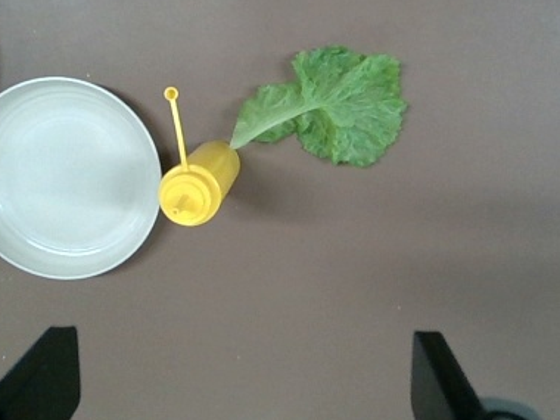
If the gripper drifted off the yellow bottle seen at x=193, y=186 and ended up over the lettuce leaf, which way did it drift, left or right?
right
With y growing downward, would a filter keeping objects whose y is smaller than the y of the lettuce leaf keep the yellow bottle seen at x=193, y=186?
no
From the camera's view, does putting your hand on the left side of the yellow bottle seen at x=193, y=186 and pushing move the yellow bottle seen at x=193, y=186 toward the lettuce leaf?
yes
